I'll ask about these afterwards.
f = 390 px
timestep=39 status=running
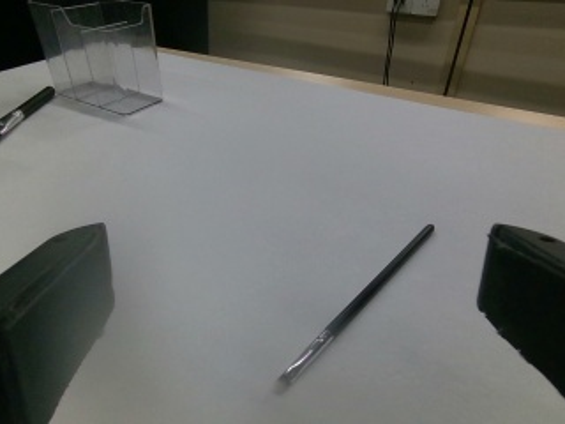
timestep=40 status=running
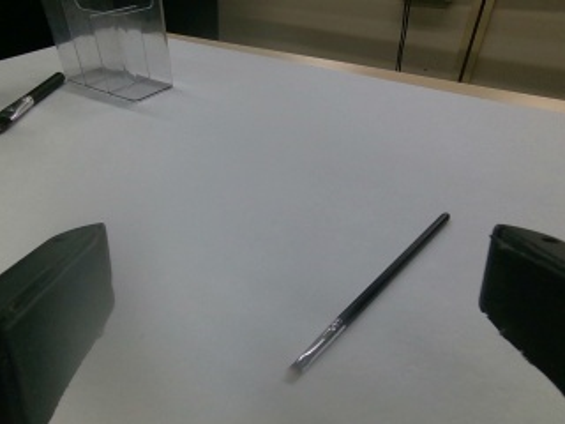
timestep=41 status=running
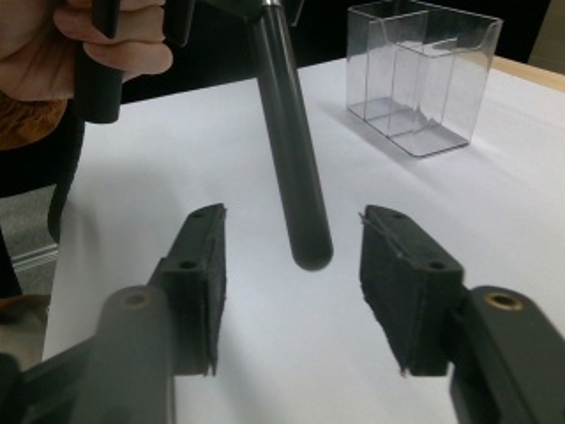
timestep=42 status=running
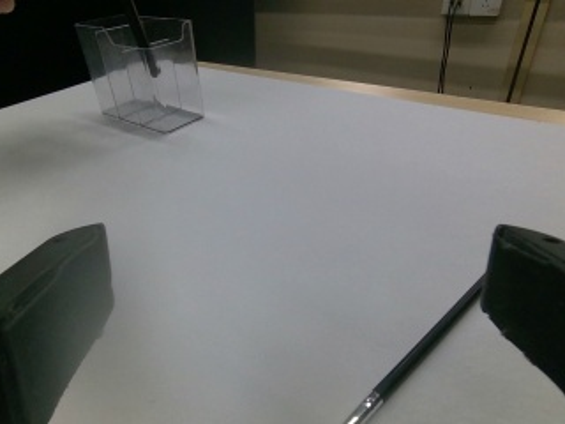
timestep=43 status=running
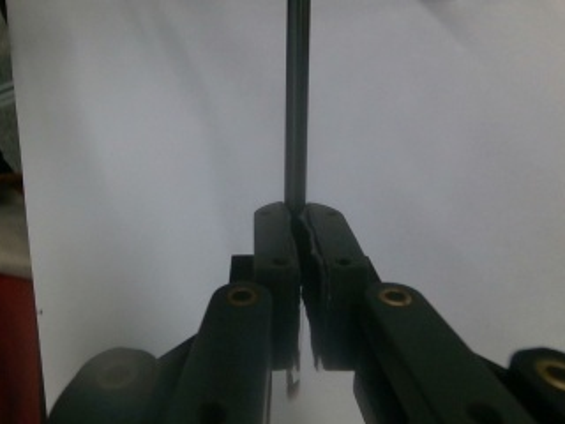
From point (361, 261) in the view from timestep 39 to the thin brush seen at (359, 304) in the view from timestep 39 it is 3cm.
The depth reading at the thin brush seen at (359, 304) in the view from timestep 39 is 20cm.
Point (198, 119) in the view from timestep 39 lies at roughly 39cm from the camera.
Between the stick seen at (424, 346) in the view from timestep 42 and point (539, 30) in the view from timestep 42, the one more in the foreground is the stick seen at (424, 346) in the view from timestep 42.
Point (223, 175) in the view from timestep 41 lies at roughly 34cm from the camera.
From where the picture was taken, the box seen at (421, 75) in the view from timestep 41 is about 29cm away.
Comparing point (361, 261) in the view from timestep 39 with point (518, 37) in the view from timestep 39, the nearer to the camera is point (361, 261) in the view from timestep 39.
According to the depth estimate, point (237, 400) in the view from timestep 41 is 18cm from the camera.
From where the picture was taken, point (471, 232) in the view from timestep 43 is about 19cm away.
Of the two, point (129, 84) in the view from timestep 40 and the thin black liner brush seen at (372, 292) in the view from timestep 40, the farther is point (129, 84) in the view from timestep 40.
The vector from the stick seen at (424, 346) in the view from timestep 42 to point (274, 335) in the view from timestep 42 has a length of 7cm.
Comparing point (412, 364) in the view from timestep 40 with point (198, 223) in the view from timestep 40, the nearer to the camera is point (412, 364) in the view from timestep 40.
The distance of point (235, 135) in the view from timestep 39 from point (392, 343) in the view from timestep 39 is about 25cm.
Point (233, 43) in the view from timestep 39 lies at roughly 165cm from the camera.
